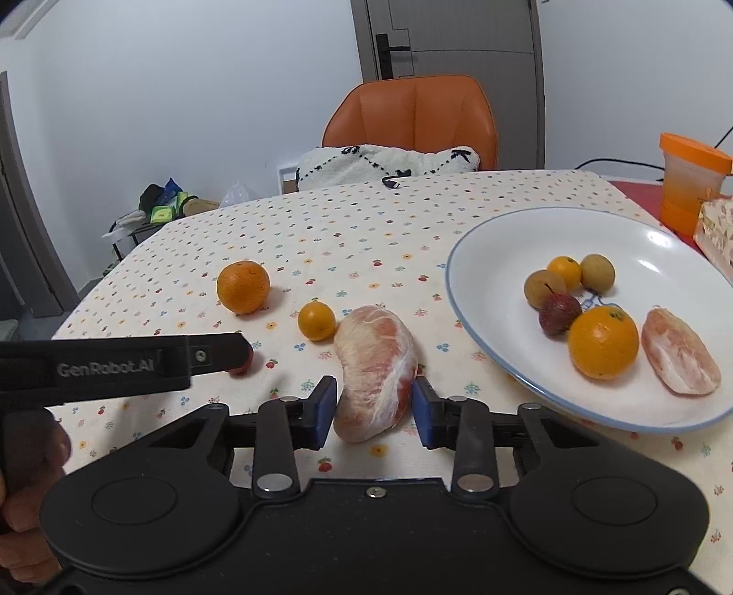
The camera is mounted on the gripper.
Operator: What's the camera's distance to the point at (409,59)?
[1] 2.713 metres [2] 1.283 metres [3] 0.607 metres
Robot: [2]
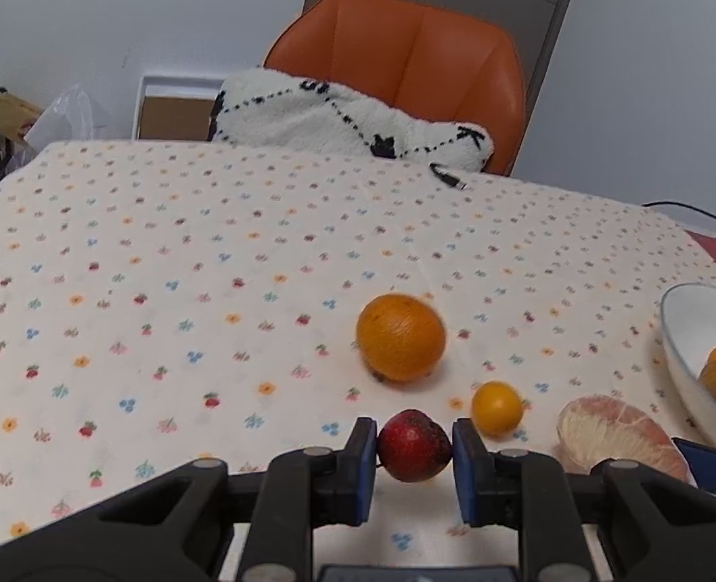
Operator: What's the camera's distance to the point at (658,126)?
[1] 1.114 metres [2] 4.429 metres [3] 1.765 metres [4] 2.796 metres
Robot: [1]
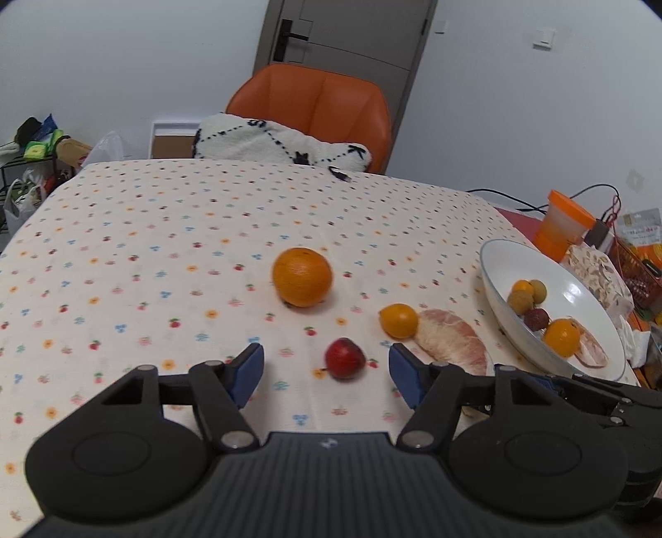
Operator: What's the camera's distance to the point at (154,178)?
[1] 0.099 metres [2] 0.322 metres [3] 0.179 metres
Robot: [2]
